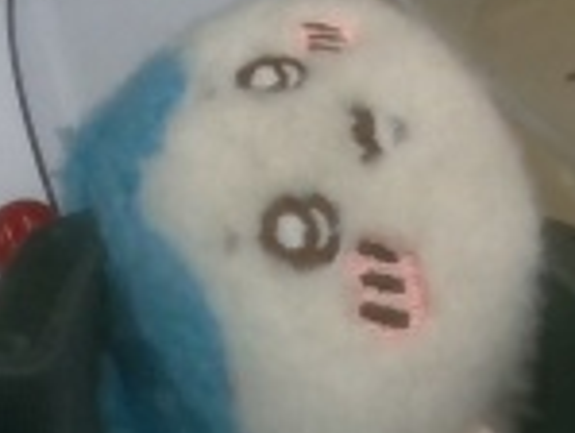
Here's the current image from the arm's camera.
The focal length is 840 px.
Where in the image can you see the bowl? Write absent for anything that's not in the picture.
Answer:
absent
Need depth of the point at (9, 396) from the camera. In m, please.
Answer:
0.064 m.
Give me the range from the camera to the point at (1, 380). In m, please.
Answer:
0.063 m.
